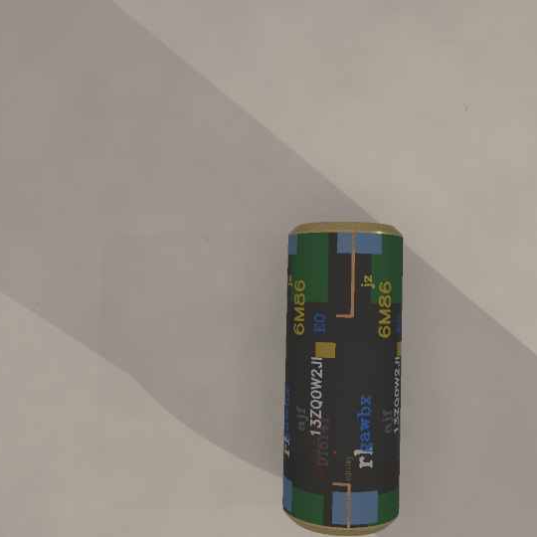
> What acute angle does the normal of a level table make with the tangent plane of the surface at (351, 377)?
Approx. 85°.
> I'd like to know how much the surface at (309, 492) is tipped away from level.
Approx. 33°.
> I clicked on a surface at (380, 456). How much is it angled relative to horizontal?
Approx. 36°.
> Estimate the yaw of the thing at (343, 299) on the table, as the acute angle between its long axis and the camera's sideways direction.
Approx. 89°.
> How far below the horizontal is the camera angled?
Approx. 86°.
